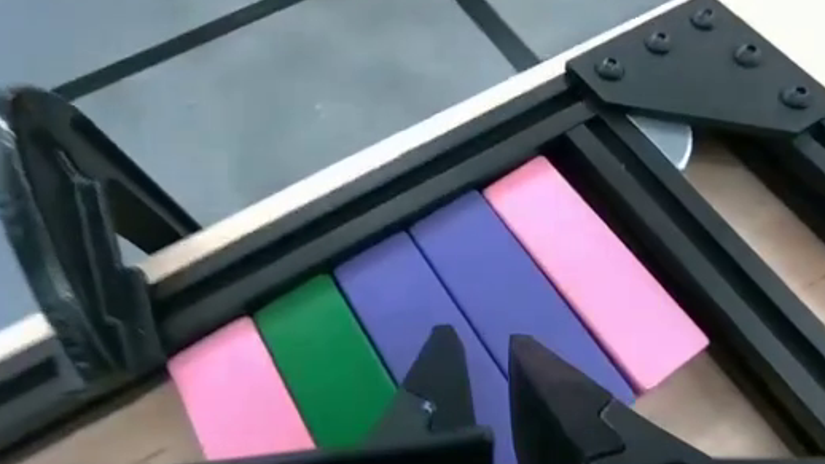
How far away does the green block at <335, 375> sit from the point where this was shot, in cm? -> 13.7 centimetres
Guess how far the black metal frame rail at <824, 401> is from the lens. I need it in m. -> 0.125 metres
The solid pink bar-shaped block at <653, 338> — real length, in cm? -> 7.3 centimetres
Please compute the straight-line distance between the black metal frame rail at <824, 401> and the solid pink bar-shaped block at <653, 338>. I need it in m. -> 0.042 metres
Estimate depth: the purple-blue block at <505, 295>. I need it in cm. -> 14.5 centimetres
